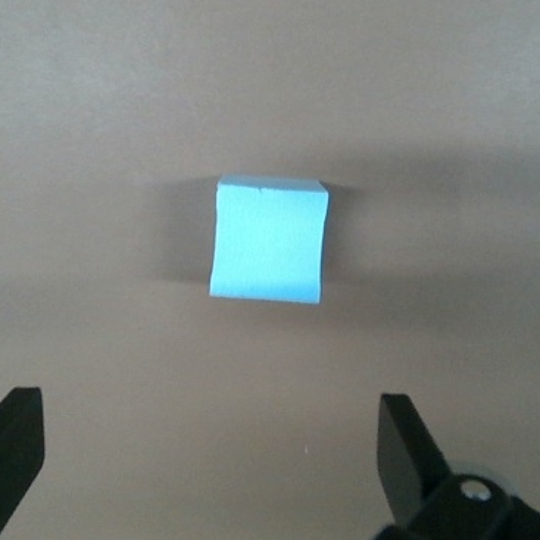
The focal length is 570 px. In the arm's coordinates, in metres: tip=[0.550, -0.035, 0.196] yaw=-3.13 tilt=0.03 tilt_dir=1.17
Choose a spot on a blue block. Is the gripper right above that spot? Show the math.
Blue block: at (270, 218)
Going straight down, the gripper lands at: (231, 295)
Error right in the picture ≈ 0.020 m
Error up in the picture ≈ 0.041 m
Picture right, in the arm's axes = (cos(yaw), sin(yaw)) = (cos(-3.13), sin(-3.13)) = (-1.000, -0.012)
Picture up, in the arm's axes = (-sin(yaw), cos(yaw)) = (0.012, -1.000)
Move = error right × picture right + error up × picture up = 0.020 × (-1.000, -0.012) + 0.041 × (0.012, -1.000) = (-0.020, -0.041) m
Target = tip + move = (0.550, -0.035) + (-0.020, -0.041) = (0.530, -0.076) m
Distance to move = √((-0.020)² + (-0.041)²) = 0.046 m
Lined up (within 0.02 m)? 0.046 ≥ 0.02, so no
